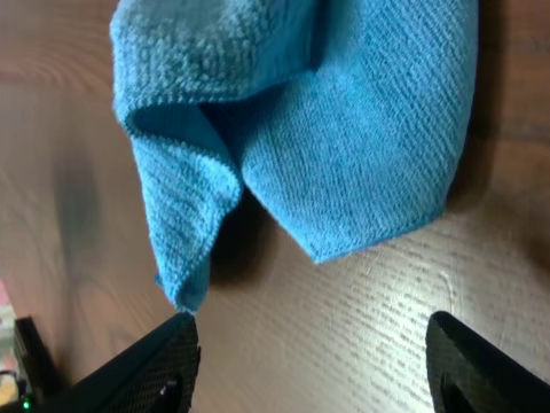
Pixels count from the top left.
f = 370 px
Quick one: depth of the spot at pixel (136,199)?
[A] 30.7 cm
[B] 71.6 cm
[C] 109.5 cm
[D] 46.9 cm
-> A
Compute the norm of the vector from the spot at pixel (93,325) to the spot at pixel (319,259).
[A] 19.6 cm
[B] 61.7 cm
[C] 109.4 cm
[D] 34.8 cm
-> D
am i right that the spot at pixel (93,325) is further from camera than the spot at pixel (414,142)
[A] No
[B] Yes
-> B
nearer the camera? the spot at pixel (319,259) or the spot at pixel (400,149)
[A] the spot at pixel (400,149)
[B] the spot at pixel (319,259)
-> A
